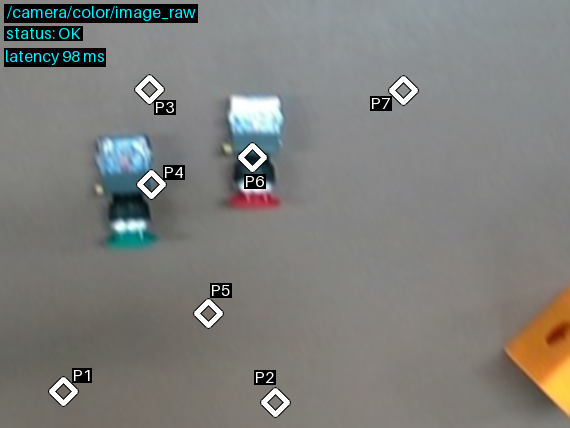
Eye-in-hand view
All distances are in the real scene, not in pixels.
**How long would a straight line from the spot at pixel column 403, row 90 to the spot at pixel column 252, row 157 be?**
Roughly 0.118 metres.

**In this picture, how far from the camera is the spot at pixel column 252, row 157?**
Roughly 0.541 metres.

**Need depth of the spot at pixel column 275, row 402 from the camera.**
Roughly 0.595 metres.

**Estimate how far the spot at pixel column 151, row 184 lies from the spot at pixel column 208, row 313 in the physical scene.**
Roughly 0.105 metres.

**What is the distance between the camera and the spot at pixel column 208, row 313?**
Roughly 0.579 metres.

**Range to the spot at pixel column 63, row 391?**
Roughly 0.585 metres.

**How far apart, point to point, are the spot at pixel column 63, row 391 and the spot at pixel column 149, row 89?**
Roughly 0.240 metres.

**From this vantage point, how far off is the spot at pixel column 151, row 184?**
Roughly 0.560 metres.

